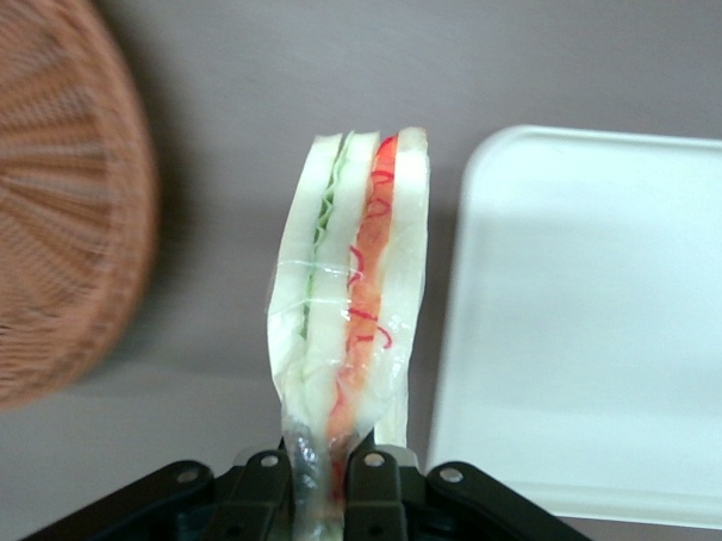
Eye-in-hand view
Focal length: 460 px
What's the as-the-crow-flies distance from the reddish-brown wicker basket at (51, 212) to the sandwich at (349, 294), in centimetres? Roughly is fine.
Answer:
~23 centimetres
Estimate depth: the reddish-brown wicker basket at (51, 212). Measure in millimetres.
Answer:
~280 millimetres
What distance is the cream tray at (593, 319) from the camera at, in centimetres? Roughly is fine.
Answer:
~29 centimetres
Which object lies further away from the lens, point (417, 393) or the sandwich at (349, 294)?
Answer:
point (417, 393)
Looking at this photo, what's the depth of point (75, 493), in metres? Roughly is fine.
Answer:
~0.36 metres
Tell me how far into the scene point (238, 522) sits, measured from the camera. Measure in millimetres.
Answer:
~87 millimetres
